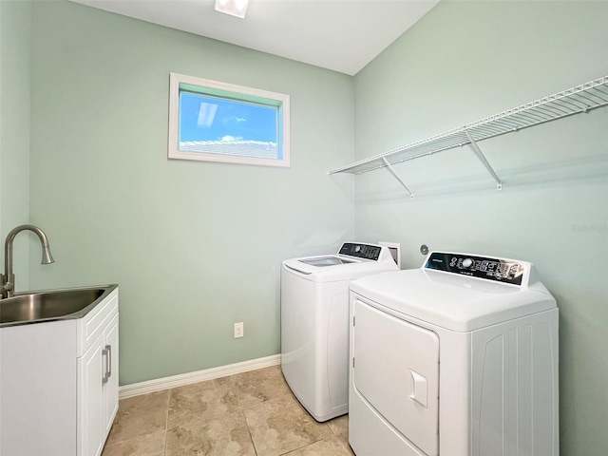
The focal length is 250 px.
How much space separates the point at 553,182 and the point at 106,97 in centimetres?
268

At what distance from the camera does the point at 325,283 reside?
155 centimetres

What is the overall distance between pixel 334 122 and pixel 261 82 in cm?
78

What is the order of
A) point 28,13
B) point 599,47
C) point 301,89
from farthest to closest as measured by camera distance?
1. point 301,89
2. point 28,13
3. point 599,47

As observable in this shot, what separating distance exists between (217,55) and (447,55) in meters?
1.72

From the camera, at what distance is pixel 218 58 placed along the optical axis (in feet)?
6.83

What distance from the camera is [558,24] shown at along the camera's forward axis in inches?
45.1

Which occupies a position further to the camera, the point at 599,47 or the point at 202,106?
the point at 202,106

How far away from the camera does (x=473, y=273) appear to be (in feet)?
4.21

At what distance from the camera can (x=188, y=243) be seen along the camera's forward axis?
6.51 ft

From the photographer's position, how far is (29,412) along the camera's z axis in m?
1.04

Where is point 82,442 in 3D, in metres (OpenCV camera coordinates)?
(-0.96, 0.93, 1.10)

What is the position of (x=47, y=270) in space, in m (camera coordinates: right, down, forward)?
(-1.66, 0.27, 1.65)

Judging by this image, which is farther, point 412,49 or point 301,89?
point 301,89

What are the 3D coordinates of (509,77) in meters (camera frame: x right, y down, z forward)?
(1.07, -0.78, 1.33)

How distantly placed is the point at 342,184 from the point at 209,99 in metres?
1.42

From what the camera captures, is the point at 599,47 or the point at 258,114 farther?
the point at 258,114

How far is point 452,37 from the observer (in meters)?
1.63

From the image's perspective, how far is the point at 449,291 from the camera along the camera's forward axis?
3.55 ft

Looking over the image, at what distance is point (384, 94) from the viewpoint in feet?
7.25

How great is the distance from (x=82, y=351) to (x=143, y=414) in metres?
0.87

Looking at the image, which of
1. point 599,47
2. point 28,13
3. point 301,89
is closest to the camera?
point 599,47

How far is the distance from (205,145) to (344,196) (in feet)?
4.45
